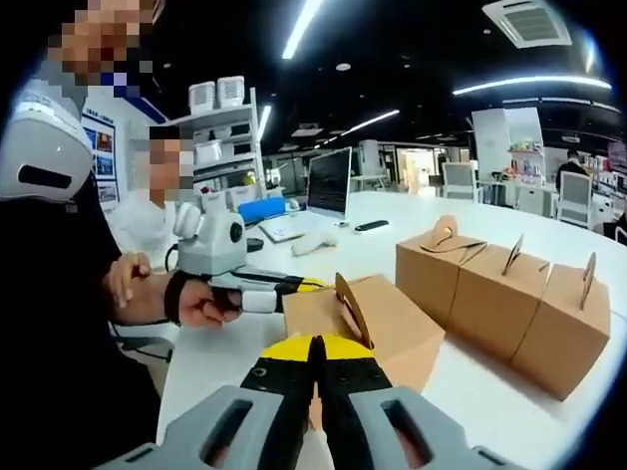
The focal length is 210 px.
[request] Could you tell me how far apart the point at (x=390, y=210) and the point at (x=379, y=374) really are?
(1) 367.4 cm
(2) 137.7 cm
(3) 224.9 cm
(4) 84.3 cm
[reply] 4
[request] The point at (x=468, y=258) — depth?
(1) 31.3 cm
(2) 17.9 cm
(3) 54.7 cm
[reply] 2
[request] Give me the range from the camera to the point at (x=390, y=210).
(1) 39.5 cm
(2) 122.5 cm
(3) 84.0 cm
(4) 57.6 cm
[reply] 3
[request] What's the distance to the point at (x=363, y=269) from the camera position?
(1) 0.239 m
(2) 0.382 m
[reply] 2
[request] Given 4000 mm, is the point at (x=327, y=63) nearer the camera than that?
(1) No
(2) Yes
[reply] 2
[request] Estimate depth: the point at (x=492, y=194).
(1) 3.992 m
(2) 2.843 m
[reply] 2
